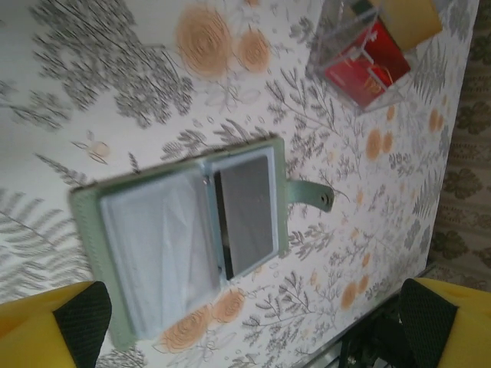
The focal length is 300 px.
<question>Is the dark credit card at (245, 210) positioned less than 3.1 inches from the arm's fingertips? Yes or no?</question>
<answer>no</answer>
